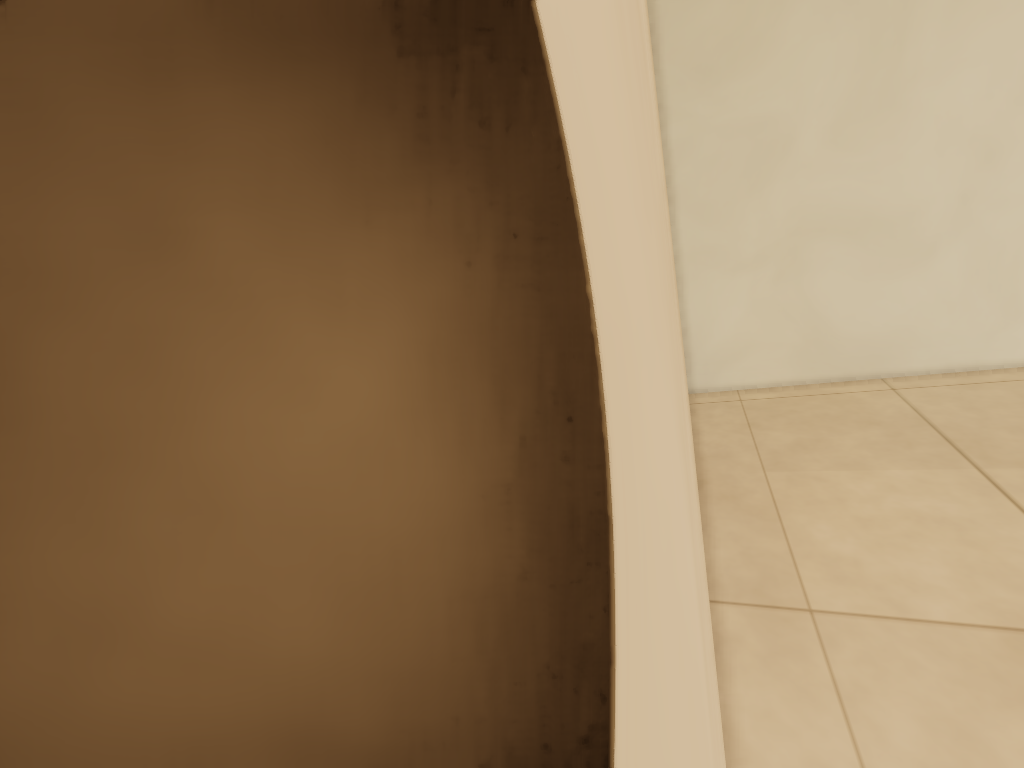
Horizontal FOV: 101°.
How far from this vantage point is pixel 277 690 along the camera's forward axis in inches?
3.42

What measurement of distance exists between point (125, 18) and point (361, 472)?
100 millimetres

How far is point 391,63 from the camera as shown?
0.479 feet

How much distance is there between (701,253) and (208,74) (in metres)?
1.831

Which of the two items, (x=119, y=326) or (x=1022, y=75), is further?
(x=1022, y=75)

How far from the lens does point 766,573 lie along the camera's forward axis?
1.011m

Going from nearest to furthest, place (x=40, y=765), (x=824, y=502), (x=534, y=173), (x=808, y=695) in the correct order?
(x=40, y=765) → (x=534, y=173) → (x=808, y=695) → (x=824, y=502)

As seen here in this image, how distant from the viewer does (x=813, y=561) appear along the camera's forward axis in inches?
39.76

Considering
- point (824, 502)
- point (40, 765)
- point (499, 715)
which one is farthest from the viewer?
point (824, 502)

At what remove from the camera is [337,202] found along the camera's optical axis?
116 mm

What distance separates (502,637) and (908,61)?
6.407 feet

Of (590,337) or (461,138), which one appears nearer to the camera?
(461,138)

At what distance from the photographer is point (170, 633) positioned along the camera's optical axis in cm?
7.1

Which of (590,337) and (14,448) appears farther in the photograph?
(590,337)

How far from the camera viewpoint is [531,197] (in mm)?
280

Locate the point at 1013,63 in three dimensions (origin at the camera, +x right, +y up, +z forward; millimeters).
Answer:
(1441, 921, 1212)

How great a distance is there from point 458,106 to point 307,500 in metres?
0.181

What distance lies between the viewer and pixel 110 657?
63 mm

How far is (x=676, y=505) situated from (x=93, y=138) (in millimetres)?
111

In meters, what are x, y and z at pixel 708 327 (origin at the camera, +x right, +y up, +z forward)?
(0.825, 0.237, 1.773)

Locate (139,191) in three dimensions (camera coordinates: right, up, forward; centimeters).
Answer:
(-6.4, 3.3, 7.3)

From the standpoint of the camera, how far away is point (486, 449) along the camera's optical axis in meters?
0.184

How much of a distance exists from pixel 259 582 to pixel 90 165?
0.258ft
